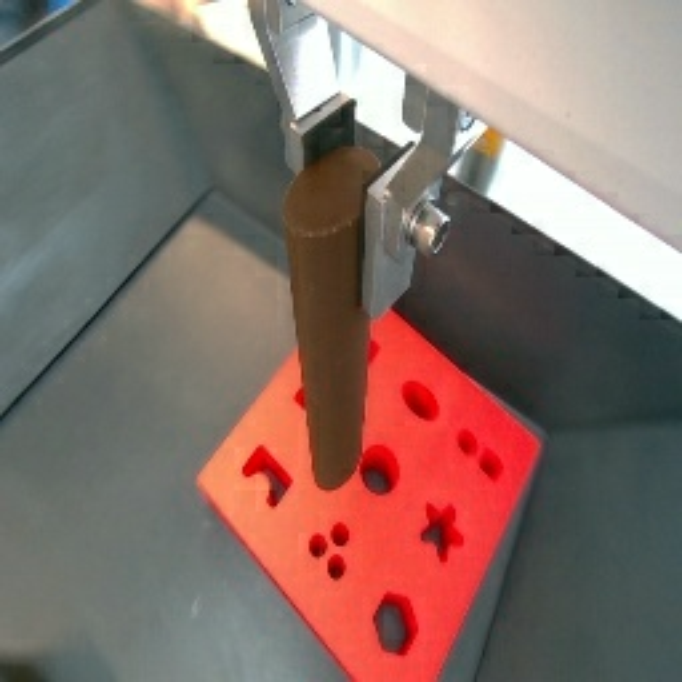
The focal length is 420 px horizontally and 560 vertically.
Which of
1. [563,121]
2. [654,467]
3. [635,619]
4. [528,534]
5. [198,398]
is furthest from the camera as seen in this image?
[198,398]

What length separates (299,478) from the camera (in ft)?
1.23

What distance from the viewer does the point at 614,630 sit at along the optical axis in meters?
0.31

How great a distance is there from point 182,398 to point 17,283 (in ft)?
0.62

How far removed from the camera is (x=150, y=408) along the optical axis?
44.7 centimetres

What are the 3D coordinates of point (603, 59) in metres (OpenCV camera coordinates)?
(0.039, -0.031, 0.060)

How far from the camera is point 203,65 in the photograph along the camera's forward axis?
481 mm

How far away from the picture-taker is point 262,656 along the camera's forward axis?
36.1cm

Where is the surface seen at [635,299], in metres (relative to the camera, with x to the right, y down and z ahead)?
(0.253, -0.026, 0.345)

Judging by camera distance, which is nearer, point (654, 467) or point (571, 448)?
point (654, 467)

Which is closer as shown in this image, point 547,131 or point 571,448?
point 547,131

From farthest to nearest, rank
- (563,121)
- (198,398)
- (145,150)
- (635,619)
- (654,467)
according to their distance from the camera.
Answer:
(145,150) > (198,398) > (654,467) > (635,619) > (563,121)

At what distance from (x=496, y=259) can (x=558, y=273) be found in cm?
5.5

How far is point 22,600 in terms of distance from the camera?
369mm

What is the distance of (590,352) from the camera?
389 millimetres

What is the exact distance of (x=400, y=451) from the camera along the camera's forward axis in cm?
38.7

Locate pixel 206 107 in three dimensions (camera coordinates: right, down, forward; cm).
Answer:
(-15.7, -21.7, 51.2)

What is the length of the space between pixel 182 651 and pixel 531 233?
1.369 feet

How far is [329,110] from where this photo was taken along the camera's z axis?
0.13 meters

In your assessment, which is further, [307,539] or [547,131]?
[307,539]

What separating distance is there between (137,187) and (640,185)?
1.774 ft

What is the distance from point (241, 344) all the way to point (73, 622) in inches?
9.87

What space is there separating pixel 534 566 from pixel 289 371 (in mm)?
267
